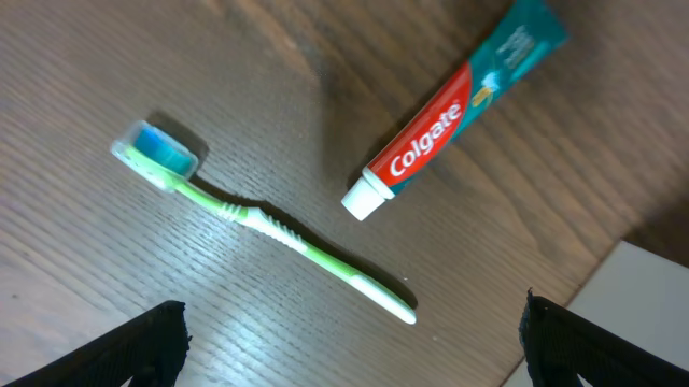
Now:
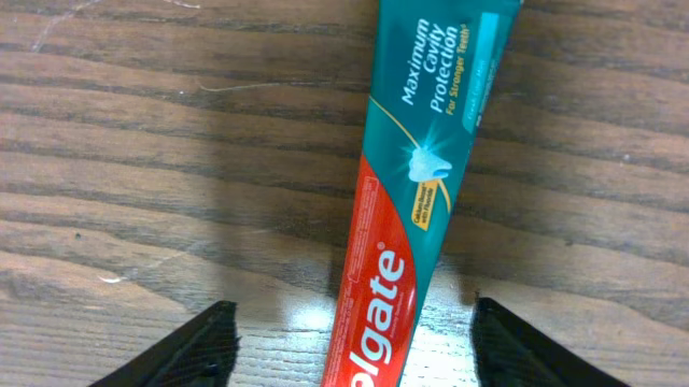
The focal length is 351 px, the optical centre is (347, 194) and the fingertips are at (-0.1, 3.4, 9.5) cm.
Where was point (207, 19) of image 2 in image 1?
out of view
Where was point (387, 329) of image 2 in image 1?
[435, 138]
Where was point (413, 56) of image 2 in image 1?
[510, 37]
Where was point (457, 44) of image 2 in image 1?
[527, 45]
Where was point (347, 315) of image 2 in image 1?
[422, 123]
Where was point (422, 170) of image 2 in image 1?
[487, 82]
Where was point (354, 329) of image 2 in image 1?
[422, 130]
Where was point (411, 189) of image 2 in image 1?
[480, 87]
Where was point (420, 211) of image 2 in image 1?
[476, 98]
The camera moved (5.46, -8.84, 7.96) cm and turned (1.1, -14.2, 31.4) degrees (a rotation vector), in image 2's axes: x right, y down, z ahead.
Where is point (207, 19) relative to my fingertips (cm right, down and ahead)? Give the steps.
Same point in image 1: out of view, so can't triangulate
Depth by eye ≈ 9.3 cm
Right of the camera = (x - centre x) × depth / focal length = (207 - 347) × 9.3 / 351 = -3.7 cm
Down from the camera = (y - centre y) × depth / focal length = (19 - 194) × 9.3 / 351 = -4.6 cm
Offset = (right, down, depth) - fingertips = (-3.7, -4.6, 9.3) - (-0.1, 3.4, 9.5) = (-3.6, -8.0, -0.2) cm
Between the fingers? no
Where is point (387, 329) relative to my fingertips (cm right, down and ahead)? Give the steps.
Same point in image 1: (435, 138)
Lens distortion: small
Without the rotation = (435, 138) rotated by (-1.1, 14.2, -31.4) degrees = (485, 75)
Disparity in y = 75 - 329 = -254 px
Pixels from centre = 75 - 194 = -119 px
Depth = (focal length × move down - pixels from centre × move ahead) / disparity = (351 × (-8.84) - (-119) × 7.96) / (-254) = (-3102.84 - (-947.24)) / (-254) = -2155.6 / (-254) = 8.5 cm
Right of the camera = (x - centre x) × depth / focal length = (387 - 347) × 8.5 / 351 = 1.0 cm
Down from the camera = (y - centre y) × depth / focal length = (329 - 194) × 8.5 / 351 = 3.3 cm
Offset = (right, down, depth) - fingertips = (1.0, 3.3, 8.5) - (-0.1, 3.4, 9.5) = (1.1, -0.1, -1.0) cm
Between the fingers? yes
